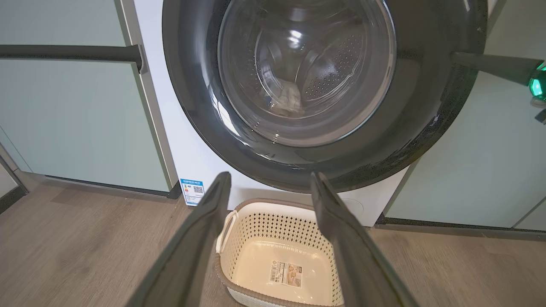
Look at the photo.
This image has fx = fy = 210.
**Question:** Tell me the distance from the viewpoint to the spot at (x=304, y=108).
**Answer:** Depth: 17.9 inches.

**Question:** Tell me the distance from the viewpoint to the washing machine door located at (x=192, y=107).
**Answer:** Depth: 17.2 inches.

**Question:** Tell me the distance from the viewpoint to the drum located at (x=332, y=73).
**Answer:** Depth: 16.0 inches.

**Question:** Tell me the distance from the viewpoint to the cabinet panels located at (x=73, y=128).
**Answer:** Depth: 21.4 inches.

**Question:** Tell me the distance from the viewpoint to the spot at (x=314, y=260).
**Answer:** Depth: 22.6 inches.

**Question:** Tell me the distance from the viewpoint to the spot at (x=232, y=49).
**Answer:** Depth: 15.9 inches.

